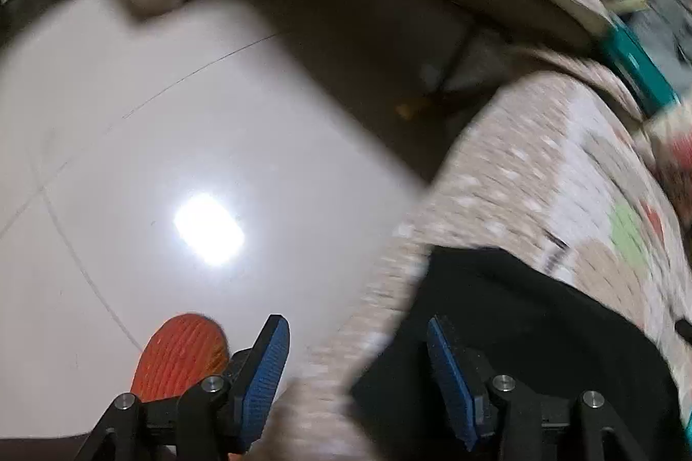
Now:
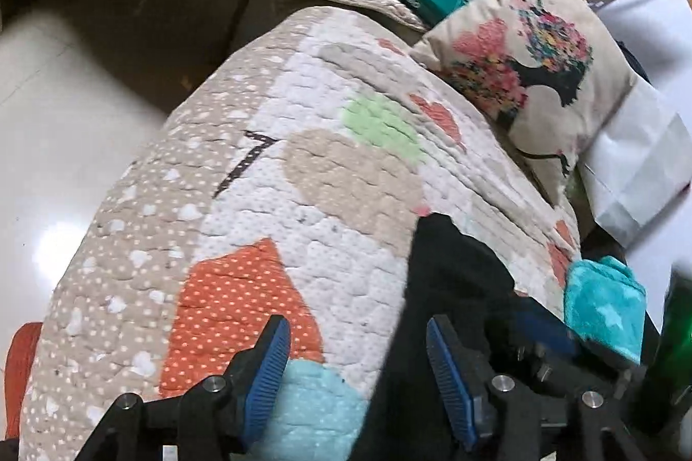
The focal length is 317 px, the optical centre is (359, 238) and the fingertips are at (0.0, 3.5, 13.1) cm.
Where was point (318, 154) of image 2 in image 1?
[596, 269]
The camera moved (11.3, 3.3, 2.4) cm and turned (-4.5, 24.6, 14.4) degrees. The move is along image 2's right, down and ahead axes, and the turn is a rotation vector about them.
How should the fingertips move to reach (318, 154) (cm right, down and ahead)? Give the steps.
Match in image 1: (596, 269)
Lens distortion: too large to triangulate
Depth ~ 22.5 cm
Right of the camera ~ -3.0 cm
Down from the camera ~ -6.1 cm
Offset = (right, down, depth) - fingertips = (-3.0, -6.1, 22.5) - (0.0, 3.5, 13.1) = (-3.0, -9.6, 9.4) cm
Between the fingers? no
